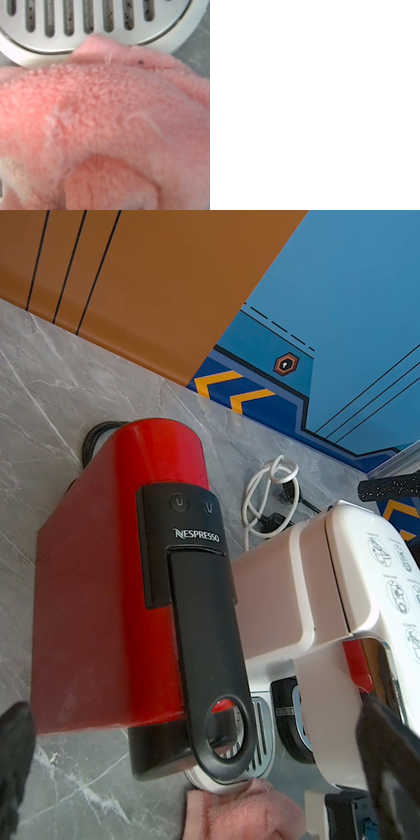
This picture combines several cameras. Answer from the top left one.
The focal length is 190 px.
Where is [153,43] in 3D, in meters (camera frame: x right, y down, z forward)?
(0.024, -0.029, 0.094)

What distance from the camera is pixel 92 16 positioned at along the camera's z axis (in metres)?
0.096

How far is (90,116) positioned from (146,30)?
0.172 feet

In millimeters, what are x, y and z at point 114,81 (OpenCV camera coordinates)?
(3, -8, 71)

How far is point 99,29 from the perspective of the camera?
9.4 cm

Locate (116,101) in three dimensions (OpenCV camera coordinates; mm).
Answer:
(4, -2, 69)

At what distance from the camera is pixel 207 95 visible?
82 millimetres

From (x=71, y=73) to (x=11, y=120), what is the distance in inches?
1.06

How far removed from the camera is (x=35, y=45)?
0.319ft

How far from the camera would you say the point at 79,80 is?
7.1 centimetres

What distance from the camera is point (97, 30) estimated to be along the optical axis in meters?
0.094

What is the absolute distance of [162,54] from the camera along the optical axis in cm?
8.9

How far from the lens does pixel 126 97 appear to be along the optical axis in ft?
0.229

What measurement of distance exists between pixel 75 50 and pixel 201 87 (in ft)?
0.191

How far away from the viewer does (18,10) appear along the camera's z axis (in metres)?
0.097
